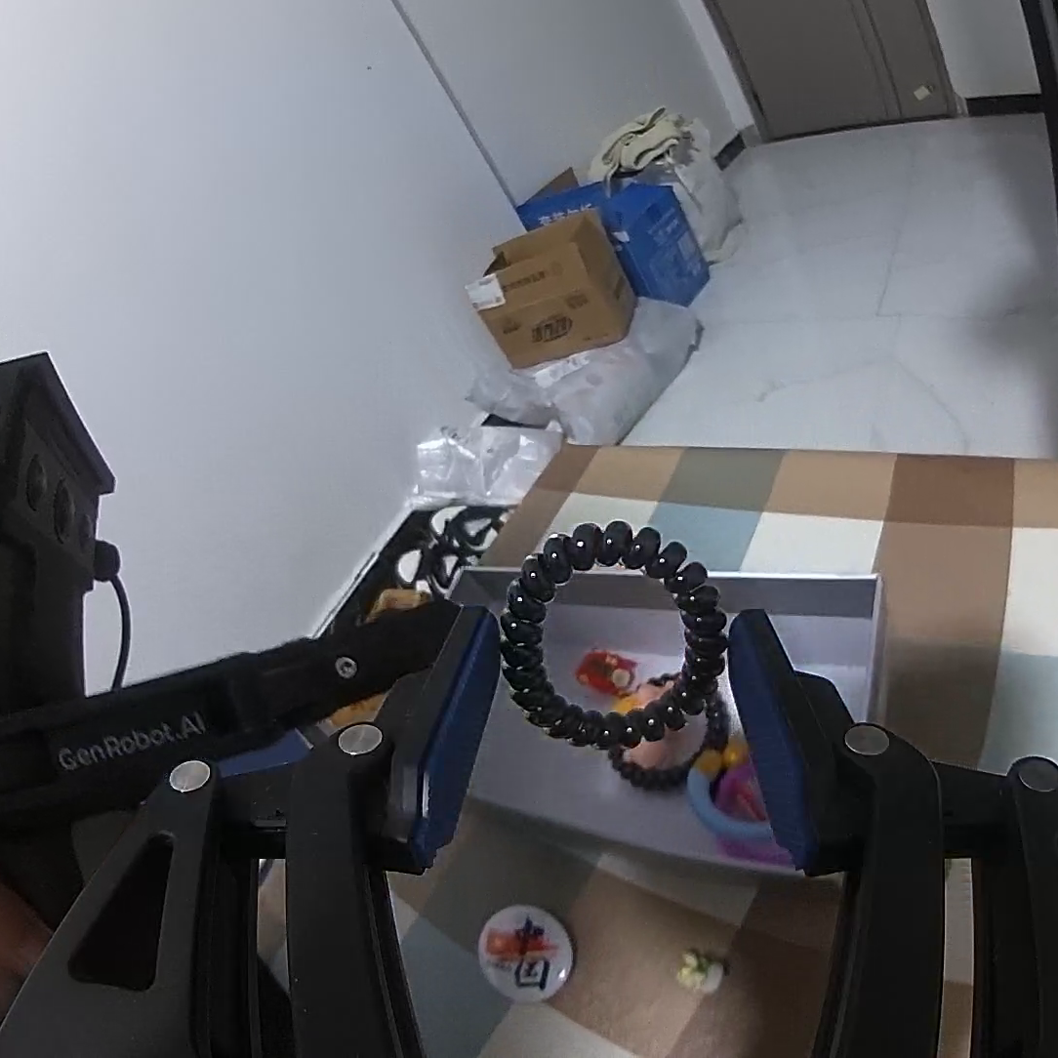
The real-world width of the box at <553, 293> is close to 28.6 cm.
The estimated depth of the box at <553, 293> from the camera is 108.7 cm.
